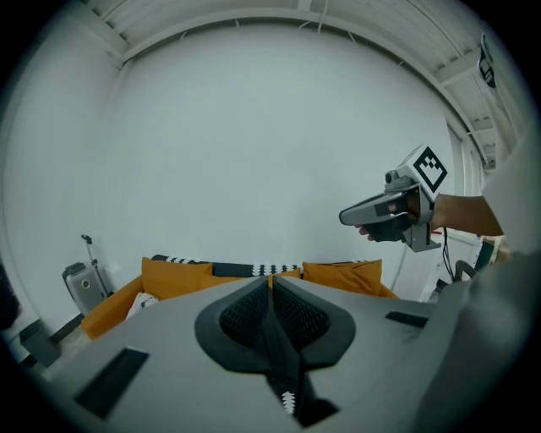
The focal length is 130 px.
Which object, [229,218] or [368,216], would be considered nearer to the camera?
[368,216]

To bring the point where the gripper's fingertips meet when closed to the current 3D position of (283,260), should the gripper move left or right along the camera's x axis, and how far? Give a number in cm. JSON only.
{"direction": "right", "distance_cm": 7.8}

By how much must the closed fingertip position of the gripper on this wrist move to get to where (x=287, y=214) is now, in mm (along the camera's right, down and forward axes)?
(97, -54, 668)

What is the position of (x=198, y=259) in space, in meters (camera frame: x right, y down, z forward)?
(-0.508, 0.315, 0.805)

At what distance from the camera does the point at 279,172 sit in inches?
29.47

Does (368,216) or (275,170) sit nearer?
(368,216)

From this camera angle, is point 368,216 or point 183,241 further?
point 183,241

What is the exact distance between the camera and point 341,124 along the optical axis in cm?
71.7

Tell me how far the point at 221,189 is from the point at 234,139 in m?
0.331

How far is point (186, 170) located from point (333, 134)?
1.003 metres

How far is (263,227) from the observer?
78.6 centimetres

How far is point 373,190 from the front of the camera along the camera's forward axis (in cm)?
76.9

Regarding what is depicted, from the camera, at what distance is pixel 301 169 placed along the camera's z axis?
2.453ft

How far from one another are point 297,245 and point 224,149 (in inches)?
30.14

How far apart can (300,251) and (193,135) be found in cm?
105.6

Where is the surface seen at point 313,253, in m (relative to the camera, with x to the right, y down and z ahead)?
(0.284, 0.260, 0.812)

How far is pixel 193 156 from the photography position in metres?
0.723

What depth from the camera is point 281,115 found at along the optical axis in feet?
2.313

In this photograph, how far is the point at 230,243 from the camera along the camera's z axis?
79.7 cm

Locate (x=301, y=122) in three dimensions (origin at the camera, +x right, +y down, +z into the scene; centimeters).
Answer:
(19.8, -59.6, 71.2)

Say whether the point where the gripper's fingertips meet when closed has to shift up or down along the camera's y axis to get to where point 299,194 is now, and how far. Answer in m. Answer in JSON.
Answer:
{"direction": "up", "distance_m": 0.172}

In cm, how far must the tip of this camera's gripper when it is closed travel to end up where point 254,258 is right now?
74.7

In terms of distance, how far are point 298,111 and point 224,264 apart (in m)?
1.127

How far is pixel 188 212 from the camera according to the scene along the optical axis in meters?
0.766

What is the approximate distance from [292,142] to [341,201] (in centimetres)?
49.1
